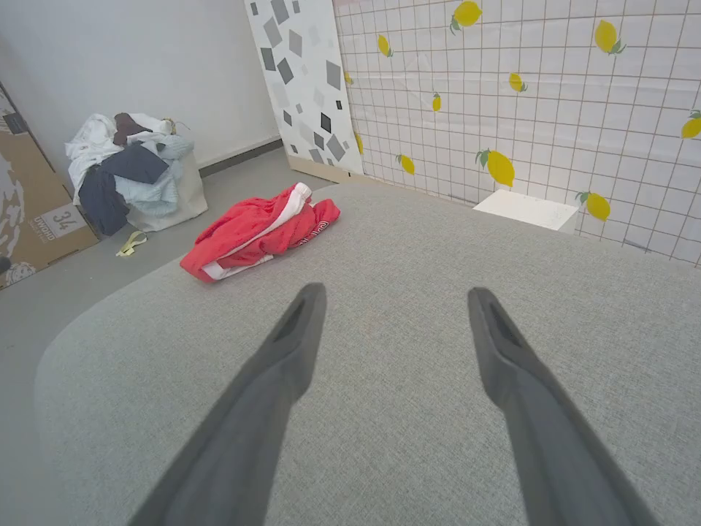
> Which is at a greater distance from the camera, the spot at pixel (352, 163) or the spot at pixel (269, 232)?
Comparing the spot at pixel (269, 232) and the spot at pixel (352, 163), the more distant object is the spot at pixel (352, 163).
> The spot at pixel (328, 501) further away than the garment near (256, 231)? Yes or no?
No
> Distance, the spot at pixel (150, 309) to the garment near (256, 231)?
A straight line from the spot at pixel (150, 309) to the garment near (256, 231) would be 15.4 centimetres long.
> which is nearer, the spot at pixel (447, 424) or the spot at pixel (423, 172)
In the depth comparison of the spot at pixel (447, 424) and the spot at pixel (423, 172), the closer one is the spot at pixel (447, 424).
